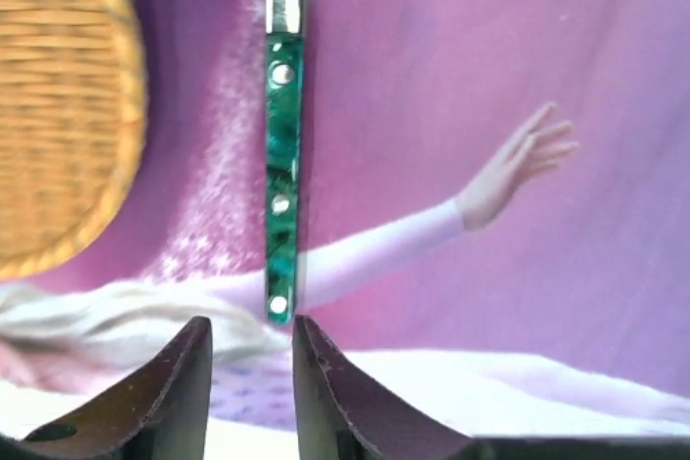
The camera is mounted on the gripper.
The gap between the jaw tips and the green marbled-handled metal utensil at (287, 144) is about 0.066 metres.
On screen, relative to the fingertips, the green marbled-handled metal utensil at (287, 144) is higher.
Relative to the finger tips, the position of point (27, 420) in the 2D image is lower.
